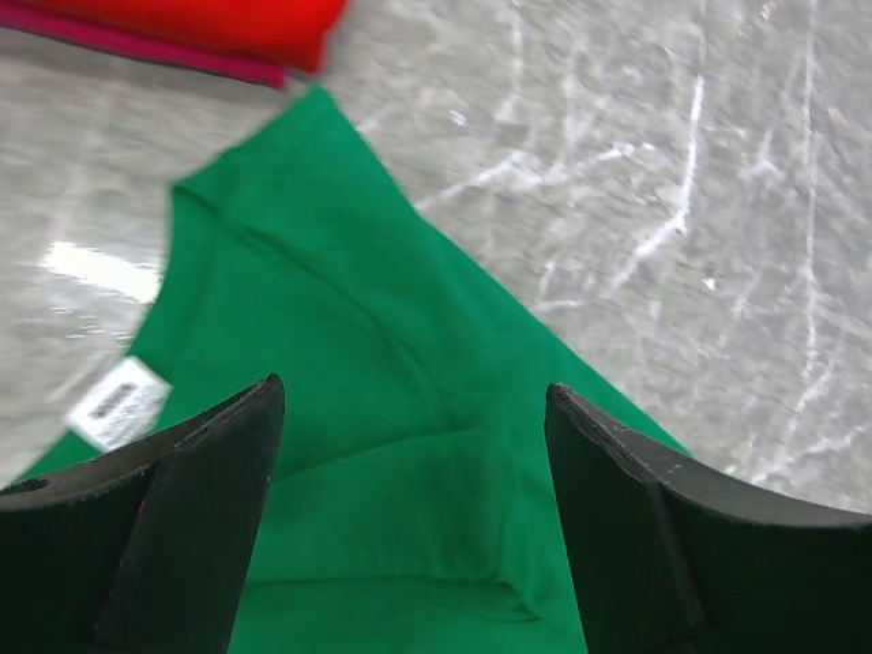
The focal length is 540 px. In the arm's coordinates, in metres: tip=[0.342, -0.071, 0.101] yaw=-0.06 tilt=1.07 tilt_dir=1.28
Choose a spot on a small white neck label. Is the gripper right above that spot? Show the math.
Small white neck label: at (119, 409)
Going straight down, the gripper lands at: (347, 396)
Offset right in the picture ≈ -0.083 m
Offset up in the picture ≈ -0.006 m
Picture right, in the arm's axes = (cos(yaw), sin(yaw)) = (cos(-0.06), sin(-0.06)) = (0.998, -0.060)
Picture up, in the arm's axes = (-sin(yaw), cos(yaw)) = (0.060, 0.998)
Move = offset right × picture right + offset up × picture up = -0.083 × (0.998, -0.060) + (-0.006) × (0.060, 0.998) = (-0.083, -0.001) m
New position = tip + move = (0.342, -0.071) + (-0.083, -0.001) = (0.259, -0.072) m
Length of the move = √((-0.083)² + (-0.001)²) = 0.083 m
Lined up (within 0.02 m)? 0.083 ≥ 0.02, so no
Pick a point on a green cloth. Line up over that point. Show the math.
Green cloth: at (410, 534)
Going straight down, the gripper lands at: (347, 396)
Offset right in the picture ≈ 0.026 m
Offset up in the picture ≈ -0.056 m
Picture right, in the arm's axes = (cos(yaw), sin(yaw)) = (cos(-0.06), sin(-0.06)) = (0.998, -0.060)
Picture up, in the arm's axes = (-sin(yaw), cos(yaw)) = (0.060, 0.998)
Move = offset right × picture right + offset up × picture up = 0.026 × (0.998, -0.060) + (-0.056) × (0.060, 0.998) = (0.023, -0.057) m
New position = tip + move = (0.342, -0.071) + (0.023, -0.057) = (0.365, -0.128) m
Length of the move = √(0.023² + (-0.057)²) = 0.061 m
Lined up already (within 0.02 m)? 0.061 ≥ 0.02, so no
